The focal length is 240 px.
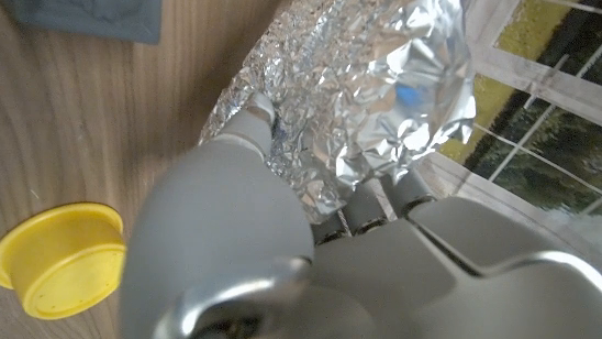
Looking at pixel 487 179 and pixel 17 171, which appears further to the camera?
pixel 487 179

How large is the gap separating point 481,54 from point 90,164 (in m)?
0.585

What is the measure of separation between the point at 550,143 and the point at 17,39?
63.7cm

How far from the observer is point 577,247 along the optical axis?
0.421 metres

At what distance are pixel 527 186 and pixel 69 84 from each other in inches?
25.39

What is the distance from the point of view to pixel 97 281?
0.214 m

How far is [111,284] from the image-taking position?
22.7 cm

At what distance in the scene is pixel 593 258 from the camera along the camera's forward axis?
409mm

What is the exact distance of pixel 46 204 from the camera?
0.187 meters

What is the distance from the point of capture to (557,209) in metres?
0.427

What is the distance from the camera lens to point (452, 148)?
1.684 ft

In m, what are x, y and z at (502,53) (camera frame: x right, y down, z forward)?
(0.349, -0.184, 0.429)

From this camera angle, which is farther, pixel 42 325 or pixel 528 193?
pixel 528 193

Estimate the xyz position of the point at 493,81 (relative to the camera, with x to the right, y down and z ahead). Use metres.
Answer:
(0.348, -0.144, 0.445)

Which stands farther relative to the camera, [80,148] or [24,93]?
[80,148]

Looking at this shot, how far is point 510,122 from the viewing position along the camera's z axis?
1.451 ft

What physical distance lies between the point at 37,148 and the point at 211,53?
14.2 cm
